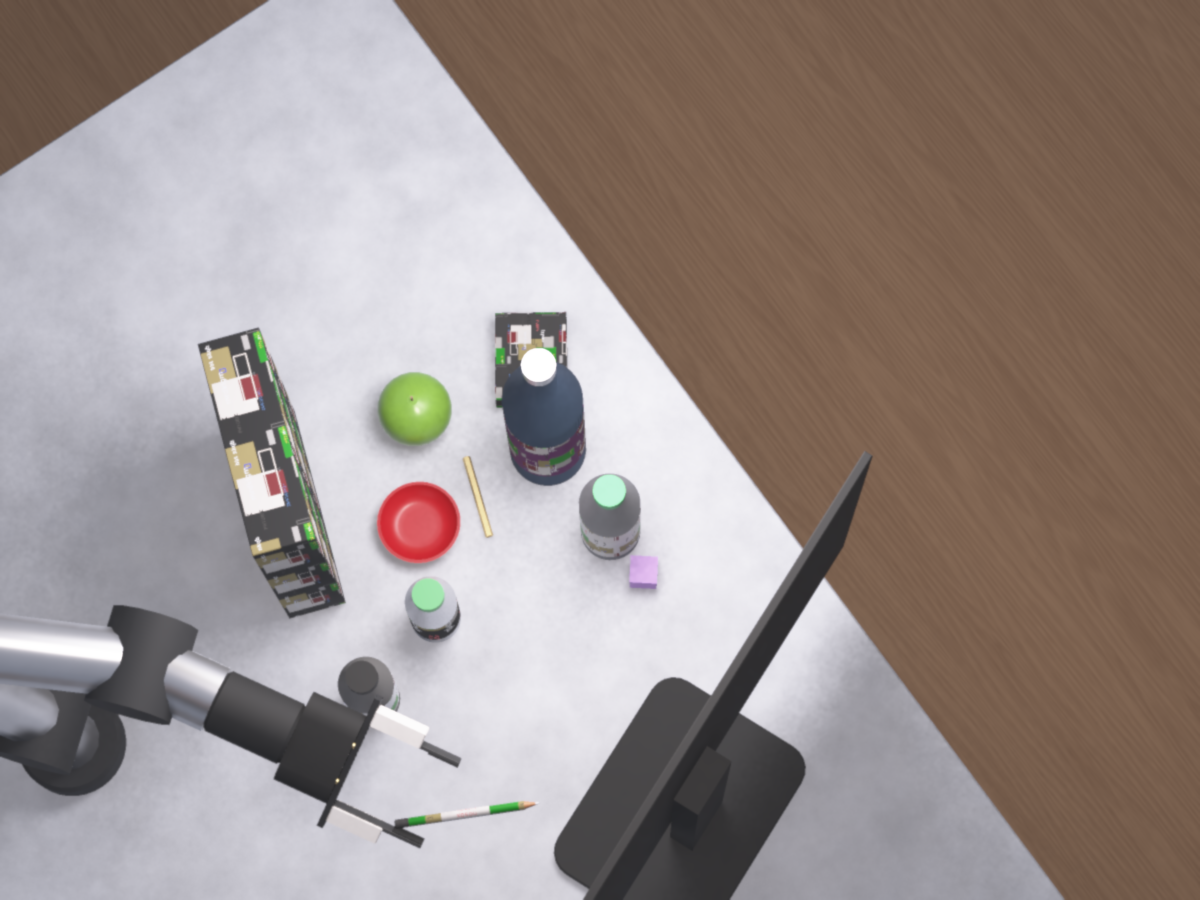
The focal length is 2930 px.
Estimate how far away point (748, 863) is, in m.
2.79
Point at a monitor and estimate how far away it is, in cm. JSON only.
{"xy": [691, 798], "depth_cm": 253.3}
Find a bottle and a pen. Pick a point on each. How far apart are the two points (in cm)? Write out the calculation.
Bottle: at (610, 516), depth ≈ 273.7 cm
Pen: at (463, 814), depth ≈ 249.0 cm
Offset in the image plane ≈ 27.8 cm
Depth offset = 273.7 - 249.0 = 24.7 cm
Straight-line distance = √(offset in the image plane² + depth offset²) = √(27.8² + 24.7²) = 37.2 cm
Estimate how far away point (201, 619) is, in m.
2.86
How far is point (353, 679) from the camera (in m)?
2.71
